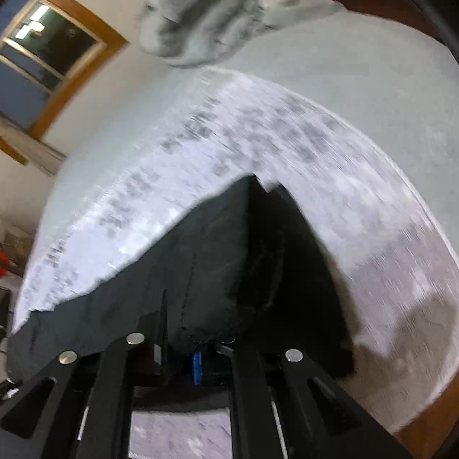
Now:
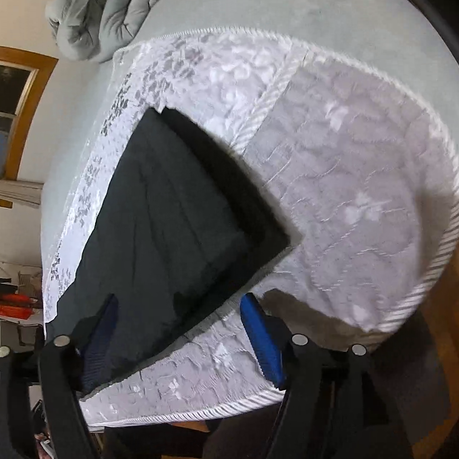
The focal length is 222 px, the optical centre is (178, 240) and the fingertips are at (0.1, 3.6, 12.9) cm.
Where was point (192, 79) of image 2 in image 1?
[313, 167]
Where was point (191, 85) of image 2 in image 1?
[311, 174]
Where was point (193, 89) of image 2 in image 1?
[313, 180]
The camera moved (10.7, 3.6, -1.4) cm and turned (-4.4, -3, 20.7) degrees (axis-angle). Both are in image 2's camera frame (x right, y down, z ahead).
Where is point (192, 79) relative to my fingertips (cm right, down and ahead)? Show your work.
Match in image 1: (313, 167)
Lens distortion: too large to triangulate
Depth ≈ 21.1 cm
Right of the camera ≈ 1.7 cm
Down from the camera ≈ -19.1 cm
Offset = (right, down, depth) - fingertips = (1.7, -19.1, 21.1) - (0.1, 3.6, 12.9) = (1.6, -22.7, 8.2) cm
Would the fingertips close on that exact spot? no
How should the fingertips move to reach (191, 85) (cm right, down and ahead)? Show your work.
Match in image 1: (311, 174)
Lens distortion: too large to triangulate
Depth ≈ 21.0 cm
Right of the camera ≈ 1.6 cm
Down from the camera ≈ -17.8 cm
Offset = (right, down, depth) - fingertips = (1.6, -17.8, 21.0) - (0.1, 3.6, 12.9) = (1.5, -21.4, 8.1) cm
Would the fingertips close on that exact spot? no
